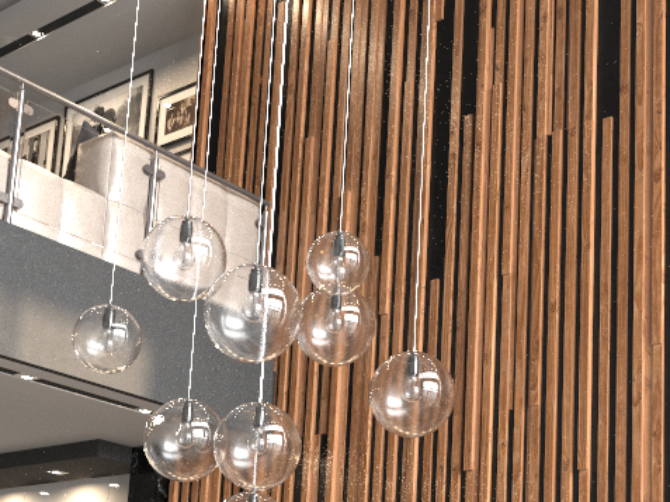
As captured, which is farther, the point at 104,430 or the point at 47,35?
the point at 47,35

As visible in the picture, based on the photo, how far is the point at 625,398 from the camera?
17.4 feet

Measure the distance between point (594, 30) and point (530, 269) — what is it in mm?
1147

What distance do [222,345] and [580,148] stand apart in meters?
3.37

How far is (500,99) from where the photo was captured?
6.29 m

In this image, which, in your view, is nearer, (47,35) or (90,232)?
(90,232)

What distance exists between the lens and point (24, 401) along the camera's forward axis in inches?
243

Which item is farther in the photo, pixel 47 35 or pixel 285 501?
pixel 47 35

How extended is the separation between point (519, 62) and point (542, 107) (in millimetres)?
326

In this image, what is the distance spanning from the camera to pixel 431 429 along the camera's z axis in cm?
334

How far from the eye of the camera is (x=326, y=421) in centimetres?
637

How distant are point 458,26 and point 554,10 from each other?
1.82 feet

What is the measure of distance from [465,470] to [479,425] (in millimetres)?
223

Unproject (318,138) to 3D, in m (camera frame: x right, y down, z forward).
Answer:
(-0.10, -0.61, 7.08)

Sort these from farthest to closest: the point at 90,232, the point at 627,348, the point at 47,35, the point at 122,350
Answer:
the point at 47,35, the point at 90,232, the point at 627,348, the point at 122,350

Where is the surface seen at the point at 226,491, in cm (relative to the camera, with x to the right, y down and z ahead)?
(-60, 132, 667)

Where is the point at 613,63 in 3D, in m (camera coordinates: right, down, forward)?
(1.28, -0.84, 5.94)

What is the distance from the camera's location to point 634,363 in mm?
5317

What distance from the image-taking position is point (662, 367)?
5.24 meters

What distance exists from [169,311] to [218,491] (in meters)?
1.16

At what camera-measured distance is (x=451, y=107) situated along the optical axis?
648 cm

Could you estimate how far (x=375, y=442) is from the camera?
20.0 feet

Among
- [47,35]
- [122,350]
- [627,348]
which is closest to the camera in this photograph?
[122,350]
